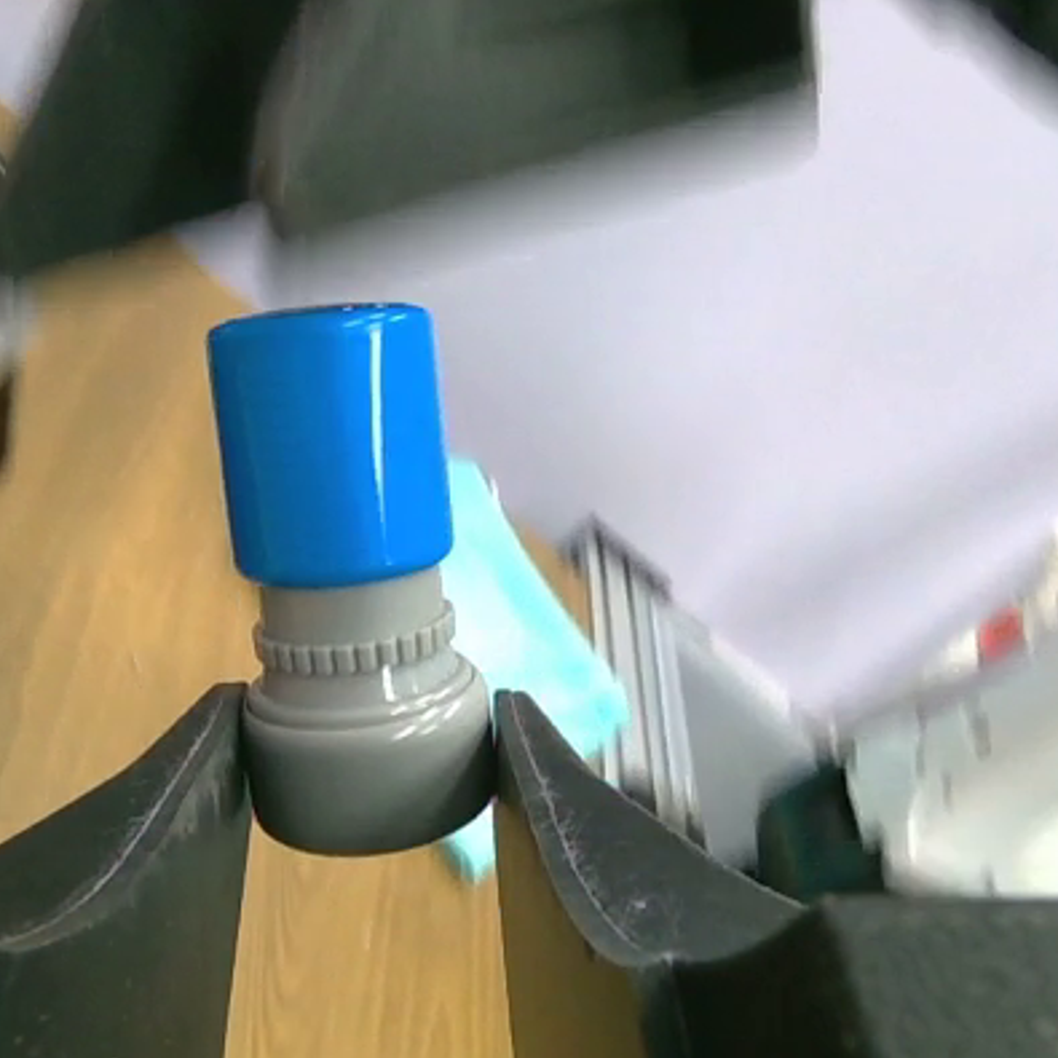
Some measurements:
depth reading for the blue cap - 12 cm.
